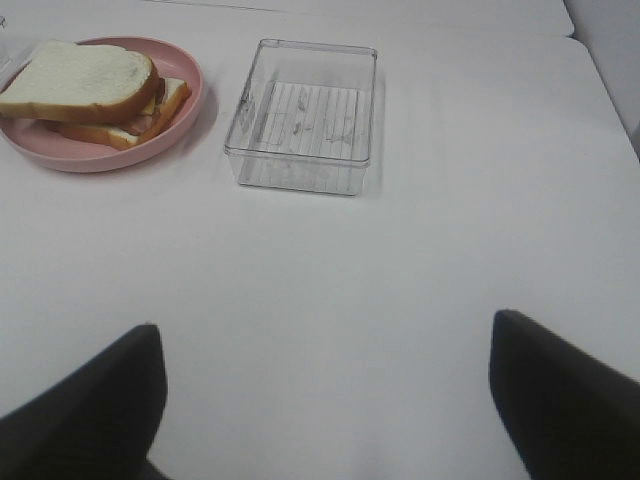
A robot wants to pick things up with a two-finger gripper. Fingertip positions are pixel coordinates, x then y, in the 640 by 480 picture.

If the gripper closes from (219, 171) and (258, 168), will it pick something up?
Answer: No

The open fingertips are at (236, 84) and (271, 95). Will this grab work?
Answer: Yes

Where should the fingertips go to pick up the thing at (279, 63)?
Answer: [[236, 100], [264, 104]]

